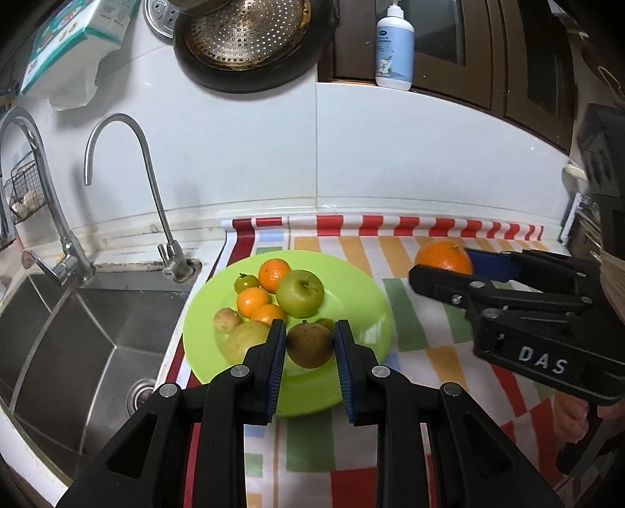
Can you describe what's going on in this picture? A black two-fingered gripper reaches over a counter towards a bright green plate of assorted fruit, which sits on a colourful striped cloth. Another black gripper comes in from the right beside an orange, and a hand is partly visible below it. A metal sink with curved taps is on the left, and dark cabinets and a hanging pan are above.
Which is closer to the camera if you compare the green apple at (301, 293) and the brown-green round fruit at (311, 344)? brown-green round fruit
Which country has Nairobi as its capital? Kenya
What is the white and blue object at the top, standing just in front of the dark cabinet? It is a pump bottle with a blue label.
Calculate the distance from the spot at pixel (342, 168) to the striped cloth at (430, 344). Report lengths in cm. 28.0
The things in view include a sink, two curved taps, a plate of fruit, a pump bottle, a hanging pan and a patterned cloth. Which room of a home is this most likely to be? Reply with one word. Kitchen
